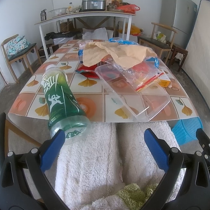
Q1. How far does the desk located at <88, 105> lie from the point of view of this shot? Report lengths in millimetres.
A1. Seen from the camera, the desk located at <88, 105> lies at a depth of 217mm.

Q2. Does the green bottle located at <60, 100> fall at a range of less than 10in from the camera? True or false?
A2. True.

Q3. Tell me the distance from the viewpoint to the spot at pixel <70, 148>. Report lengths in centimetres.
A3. The camera sees the spot at pixel <70, 148> at a depth of 17.3cm.

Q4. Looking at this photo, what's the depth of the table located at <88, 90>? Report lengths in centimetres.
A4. The distance from the camera to the table located at <88, 90> is 24.8cm.

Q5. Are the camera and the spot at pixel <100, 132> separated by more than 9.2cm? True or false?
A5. True.

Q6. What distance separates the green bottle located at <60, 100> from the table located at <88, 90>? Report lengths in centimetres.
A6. The straight-line distance between the green bottle located at <60, 100> and the table located at <88, 90> is 10.9cm.

